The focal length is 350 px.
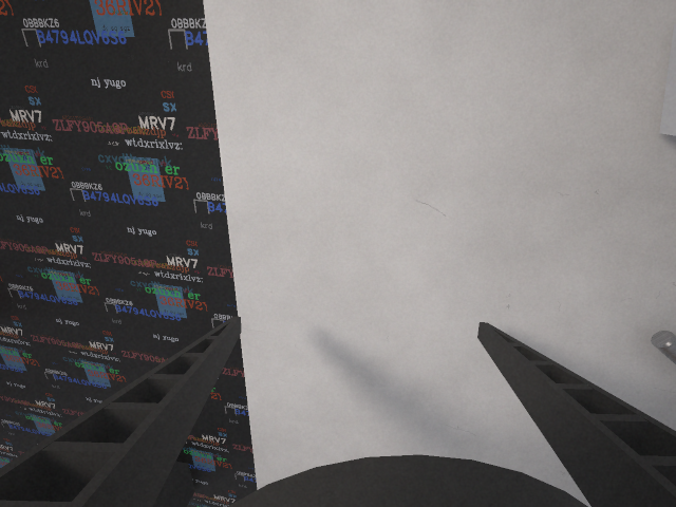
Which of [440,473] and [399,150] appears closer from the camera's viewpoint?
[440,473]

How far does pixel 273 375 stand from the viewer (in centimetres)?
21.1

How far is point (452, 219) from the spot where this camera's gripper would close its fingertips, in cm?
6.2

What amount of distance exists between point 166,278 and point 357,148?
102.5 centimetres

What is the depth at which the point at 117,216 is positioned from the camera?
96.4 centimetres

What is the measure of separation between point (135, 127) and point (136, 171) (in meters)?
0.112

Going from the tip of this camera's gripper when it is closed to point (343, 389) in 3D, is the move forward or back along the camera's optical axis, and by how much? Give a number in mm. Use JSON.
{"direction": "forward", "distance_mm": 53}

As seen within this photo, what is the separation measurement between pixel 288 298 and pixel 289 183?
0.062 m

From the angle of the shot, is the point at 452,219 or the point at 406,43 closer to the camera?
the point at 406,43

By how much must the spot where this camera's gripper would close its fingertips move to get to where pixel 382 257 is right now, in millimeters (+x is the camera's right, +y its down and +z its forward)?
(12, -31, 13)

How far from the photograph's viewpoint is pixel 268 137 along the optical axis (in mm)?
151

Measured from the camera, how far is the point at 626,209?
136mm

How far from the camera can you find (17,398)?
144.5 cm

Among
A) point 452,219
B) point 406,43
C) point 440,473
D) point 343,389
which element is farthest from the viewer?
point 343,389

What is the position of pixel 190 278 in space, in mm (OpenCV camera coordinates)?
(-429, 72, 1007)

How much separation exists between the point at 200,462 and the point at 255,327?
59.59 inches

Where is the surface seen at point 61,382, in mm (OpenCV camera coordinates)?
(-1070, 501, 1339)

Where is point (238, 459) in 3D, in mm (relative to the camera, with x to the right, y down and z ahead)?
(-384, 794, 1331)

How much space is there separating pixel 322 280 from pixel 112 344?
1309 millimetres

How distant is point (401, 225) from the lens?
0.156m

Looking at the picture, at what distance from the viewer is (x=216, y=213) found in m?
0.902

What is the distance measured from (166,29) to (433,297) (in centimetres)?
86.4

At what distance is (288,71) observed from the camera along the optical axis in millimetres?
139

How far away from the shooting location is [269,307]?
19.0cm

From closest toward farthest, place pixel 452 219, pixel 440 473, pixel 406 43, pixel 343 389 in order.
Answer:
pixel 440 473
pixel 406 43
pixel 452 219
pixel 343 389
